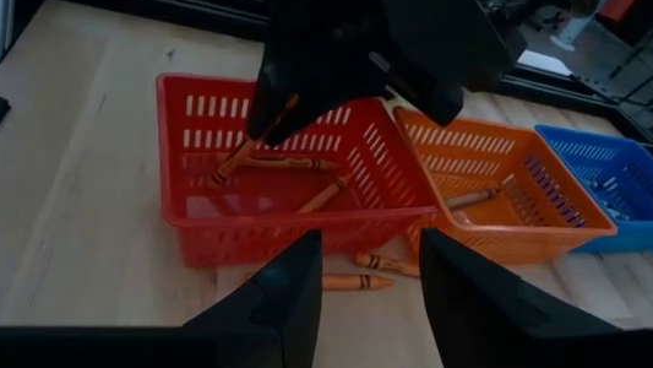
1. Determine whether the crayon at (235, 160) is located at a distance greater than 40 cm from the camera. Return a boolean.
False
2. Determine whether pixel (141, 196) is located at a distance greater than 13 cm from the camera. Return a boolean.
True
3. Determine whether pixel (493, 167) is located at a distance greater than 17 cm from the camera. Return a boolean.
True
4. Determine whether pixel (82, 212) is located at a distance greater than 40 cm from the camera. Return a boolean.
False
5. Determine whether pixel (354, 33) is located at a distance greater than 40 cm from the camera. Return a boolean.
False
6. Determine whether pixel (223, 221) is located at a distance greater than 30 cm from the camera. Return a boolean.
False
